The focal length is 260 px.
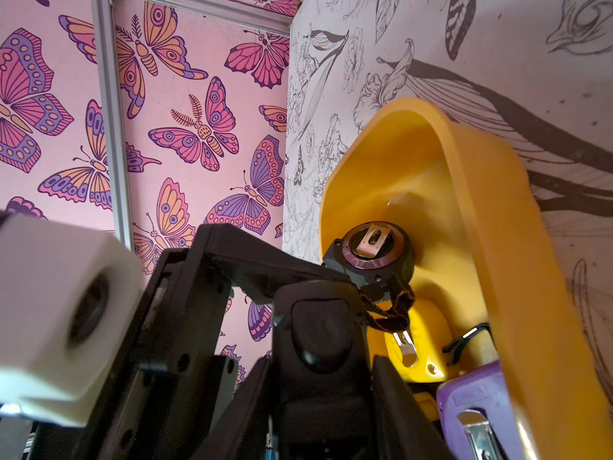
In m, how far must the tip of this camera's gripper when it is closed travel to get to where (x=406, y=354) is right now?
0.12

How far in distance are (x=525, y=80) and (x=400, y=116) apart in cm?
6.7

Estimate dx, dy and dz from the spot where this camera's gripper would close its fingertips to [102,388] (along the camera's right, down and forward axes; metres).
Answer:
(-0.078, 0.003, 0.001)

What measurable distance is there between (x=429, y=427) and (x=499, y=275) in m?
0.05

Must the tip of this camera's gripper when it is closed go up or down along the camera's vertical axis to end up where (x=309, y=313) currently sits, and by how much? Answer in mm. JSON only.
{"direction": "up", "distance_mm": 22}

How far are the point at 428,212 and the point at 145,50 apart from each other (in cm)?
71.5

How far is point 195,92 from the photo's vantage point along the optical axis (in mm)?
650

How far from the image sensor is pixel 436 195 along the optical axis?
0.19m

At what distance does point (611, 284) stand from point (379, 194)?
0.496 ft

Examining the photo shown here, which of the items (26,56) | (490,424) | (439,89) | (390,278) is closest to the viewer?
(490,424)

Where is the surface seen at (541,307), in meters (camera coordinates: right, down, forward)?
(0.092, 0.028, 0.096)

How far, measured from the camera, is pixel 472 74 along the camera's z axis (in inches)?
6.21

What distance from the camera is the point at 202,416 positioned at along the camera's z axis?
12.4cm

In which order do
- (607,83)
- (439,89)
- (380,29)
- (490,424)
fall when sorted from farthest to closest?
(380,29)
(439,89)
(490,424)
(607,83)

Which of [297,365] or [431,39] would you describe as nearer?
[297,365]

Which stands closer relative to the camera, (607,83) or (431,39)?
(607,83)

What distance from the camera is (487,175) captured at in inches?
4.06

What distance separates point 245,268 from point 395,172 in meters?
0.14

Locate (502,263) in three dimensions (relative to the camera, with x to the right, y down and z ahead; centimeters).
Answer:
(7.2, 1.2, 9.0)

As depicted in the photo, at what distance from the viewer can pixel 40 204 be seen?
0.63m

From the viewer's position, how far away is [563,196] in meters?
0.12

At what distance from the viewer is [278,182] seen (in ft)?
2.48

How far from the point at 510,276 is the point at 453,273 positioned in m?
0.09

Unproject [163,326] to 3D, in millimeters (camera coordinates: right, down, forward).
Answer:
(-55, 35, 105)

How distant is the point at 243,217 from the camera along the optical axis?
0.76 m

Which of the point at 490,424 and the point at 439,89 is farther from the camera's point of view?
the point at 439,89

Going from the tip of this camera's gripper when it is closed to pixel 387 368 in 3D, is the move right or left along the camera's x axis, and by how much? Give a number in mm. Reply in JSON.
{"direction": "right", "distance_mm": 20}
